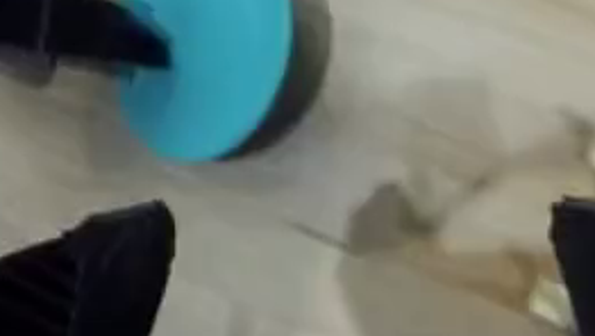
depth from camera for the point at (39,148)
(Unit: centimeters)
43.8 centimeters
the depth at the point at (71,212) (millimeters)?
431 millimeters
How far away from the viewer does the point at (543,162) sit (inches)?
14.6 inches
